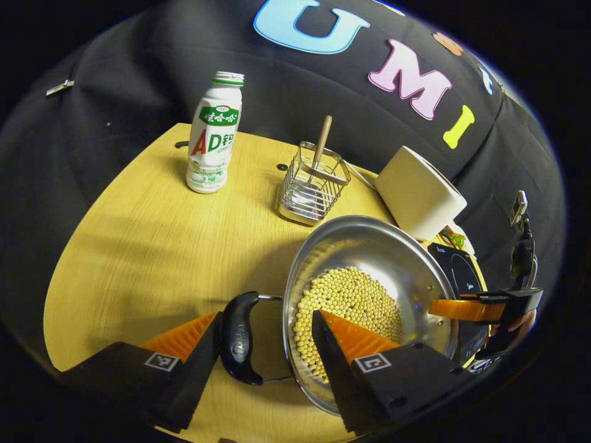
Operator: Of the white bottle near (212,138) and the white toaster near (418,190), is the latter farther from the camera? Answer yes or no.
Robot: yes
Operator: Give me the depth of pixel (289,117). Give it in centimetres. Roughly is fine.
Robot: 52 centimetres
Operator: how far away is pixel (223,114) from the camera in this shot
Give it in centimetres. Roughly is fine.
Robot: 19 centimetres
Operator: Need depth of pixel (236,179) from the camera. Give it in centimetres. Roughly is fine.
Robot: 31 centimetres
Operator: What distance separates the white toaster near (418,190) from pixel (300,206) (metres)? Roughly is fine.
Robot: 0.30 metres
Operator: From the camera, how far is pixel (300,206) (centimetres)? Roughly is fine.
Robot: 29 centimetres
